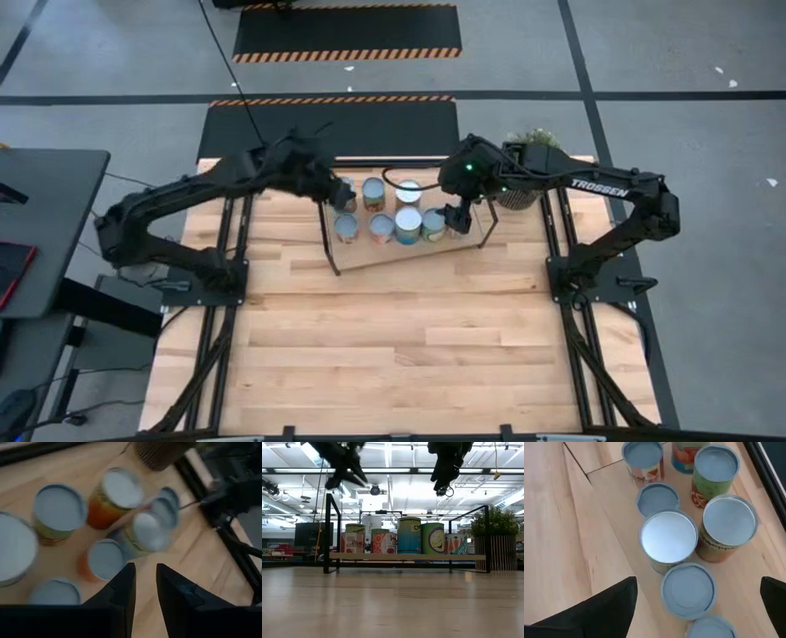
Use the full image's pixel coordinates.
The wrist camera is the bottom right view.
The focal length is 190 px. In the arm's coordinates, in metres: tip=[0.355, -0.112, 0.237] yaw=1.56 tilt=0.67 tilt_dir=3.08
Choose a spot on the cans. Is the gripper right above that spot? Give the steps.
Cans: at (669, 537)
Spot straight below the gripper: (688, 598)
Gap right in the picture ≈ -0.023 m
Gap up in the picture ≈ 0.068 m
Picture right, in the arm's axes = (cos(yaw), sin(yaw)) = (cos(1.56), sin(1.56)) = (0.011, 1.000)
Picture up, in the arm's axes = (-sin(yaw), cos(yaw)) = (-1.000, 0.011)
Move = gap right · picture right + gap up · picture up = -0.023 · (0.011, 1.000) + 0.068 · (-1.000, 0.011) = (-0.068, -0.022) m
Target = tip + move = (0.355, -0.112) + (-0.068, -0.022) = (0.287, -0.134) m
Distance to move = √((-0.068)² + (-0.022)²) = 0.071 m
Lined up (within 0.02 m)? 0.071 ≥ 0.02, so no
